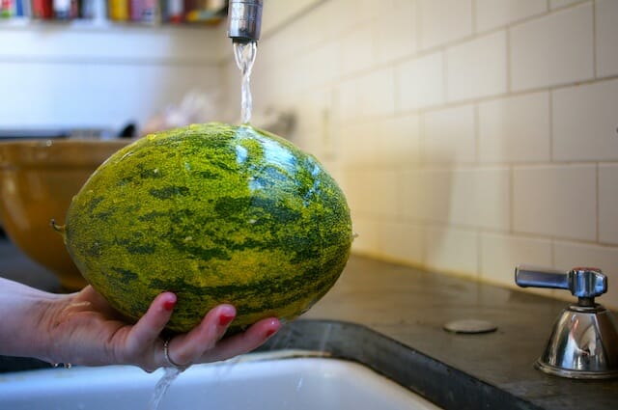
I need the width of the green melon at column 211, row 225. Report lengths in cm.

21.7 centimeters

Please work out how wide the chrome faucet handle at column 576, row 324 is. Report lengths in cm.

7.8 centimeters

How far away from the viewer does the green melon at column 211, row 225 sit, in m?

0.861 meters

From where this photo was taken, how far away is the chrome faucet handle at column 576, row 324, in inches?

38.7 inches

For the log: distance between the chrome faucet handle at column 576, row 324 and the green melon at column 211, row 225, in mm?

337 millimeters

